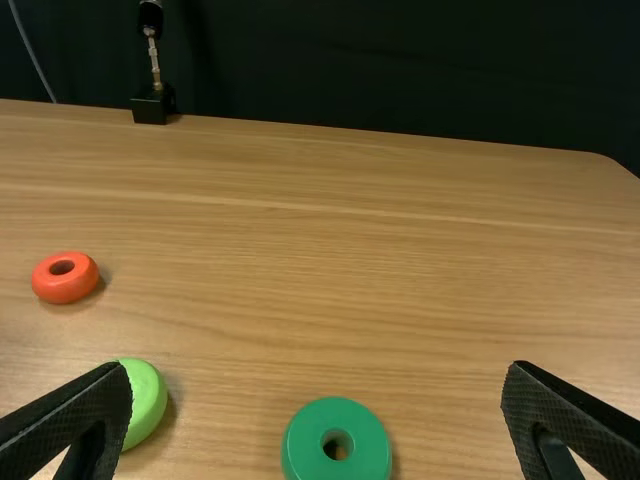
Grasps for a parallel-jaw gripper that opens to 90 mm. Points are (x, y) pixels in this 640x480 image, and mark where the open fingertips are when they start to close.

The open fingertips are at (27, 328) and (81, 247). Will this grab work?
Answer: Yes

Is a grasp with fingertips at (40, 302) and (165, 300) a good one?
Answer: No

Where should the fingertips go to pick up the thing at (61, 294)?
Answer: [[18, 301], [113, 268]]

